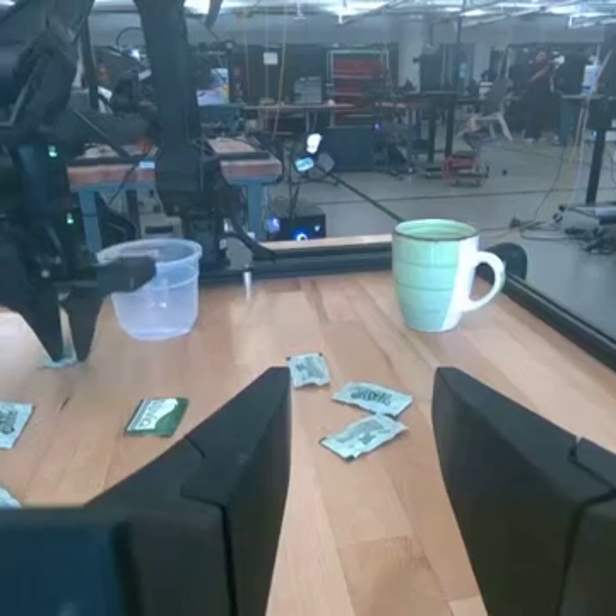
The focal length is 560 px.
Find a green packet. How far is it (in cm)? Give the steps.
Location: (158, 413)
Edge pixels: (132, 416), (182, 416)
Span in the image = 182 - 132 = 50 px
True span ~ 4.1 cm
Distance = focal length * true span / span in the image = 560 * 4.1 / 50 = 45.9 cm
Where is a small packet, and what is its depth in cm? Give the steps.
Location: (382, 401)
Edge pixels: (341, 388), (407, 408)
Span in the image = sqrt((407 - 341)**2 + (408 - 388)**2) = 69 px
True span ~ 5.9 cm
Distance = focal length * true span / span in the image = 560 * 5.9 / 69 = 47.9 cm
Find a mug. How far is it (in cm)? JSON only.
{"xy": [437, 245], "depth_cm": 54.3}
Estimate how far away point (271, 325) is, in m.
0.622
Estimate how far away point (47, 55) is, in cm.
44.7
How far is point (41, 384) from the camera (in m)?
0.504
